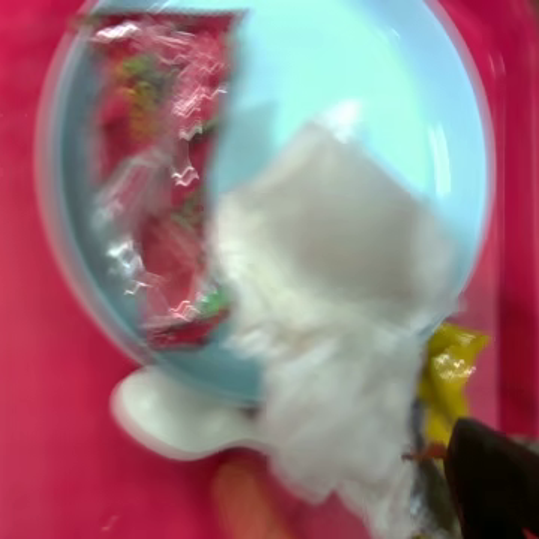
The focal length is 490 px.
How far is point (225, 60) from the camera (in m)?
0.175
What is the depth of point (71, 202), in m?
0.164
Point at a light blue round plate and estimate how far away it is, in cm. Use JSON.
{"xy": [330, 51], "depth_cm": 20.7}
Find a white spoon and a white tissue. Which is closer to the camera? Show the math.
White spoon: at (183, 424), depth ≈ 19.3 cm
White tissue: at (333, 252), depth ≈ 16.1 cm
Compare the depths: 16.1 < 19.3
Closer to the camera: white tissue
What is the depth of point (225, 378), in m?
0.184
